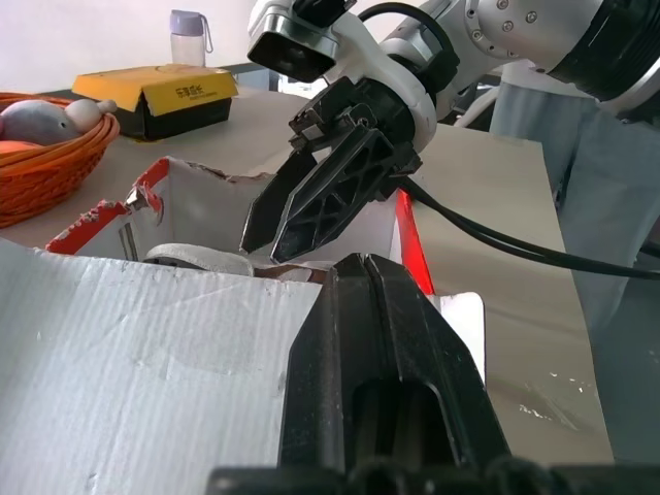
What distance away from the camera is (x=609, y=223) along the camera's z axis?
894 millimetres

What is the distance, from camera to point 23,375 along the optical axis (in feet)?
0.315

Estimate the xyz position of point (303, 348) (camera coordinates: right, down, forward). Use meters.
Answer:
(-0.004, 0.016, 0.067)

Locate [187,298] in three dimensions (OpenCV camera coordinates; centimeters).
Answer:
(-3.8, 1.3, 10.7)

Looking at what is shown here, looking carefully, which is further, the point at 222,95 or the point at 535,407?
the point at 222,95

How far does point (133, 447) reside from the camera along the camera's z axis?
90mm

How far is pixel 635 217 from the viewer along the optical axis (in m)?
0.879

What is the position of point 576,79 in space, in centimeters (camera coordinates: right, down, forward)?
(14.2, -9.8, 23.1)

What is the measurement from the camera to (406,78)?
207mm

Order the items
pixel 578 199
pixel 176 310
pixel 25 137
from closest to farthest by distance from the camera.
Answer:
pixel 176 310, pixel 25 137, pixel 578 199

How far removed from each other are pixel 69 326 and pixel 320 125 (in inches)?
5.61

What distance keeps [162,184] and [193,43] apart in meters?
0.546

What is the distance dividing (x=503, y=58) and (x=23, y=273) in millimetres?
247

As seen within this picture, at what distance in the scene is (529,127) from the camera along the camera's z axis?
2.919 feet

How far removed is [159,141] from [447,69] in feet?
1.479

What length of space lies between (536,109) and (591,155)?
156 mm

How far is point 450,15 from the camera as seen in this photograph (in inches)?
8.55

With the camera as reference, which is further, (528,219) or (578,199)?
(578,199)

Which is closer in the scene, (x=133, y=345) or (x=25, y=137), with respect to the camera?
(x=133, y=345)

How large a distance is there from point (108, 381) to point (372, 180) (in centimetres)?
13.8

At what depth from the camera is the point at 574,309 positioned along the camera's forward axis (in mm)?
319

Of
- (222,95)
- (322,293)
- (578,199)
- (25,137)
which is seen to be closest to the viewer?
(322,293)

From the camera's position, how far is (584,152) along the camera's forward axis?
88.5 cm
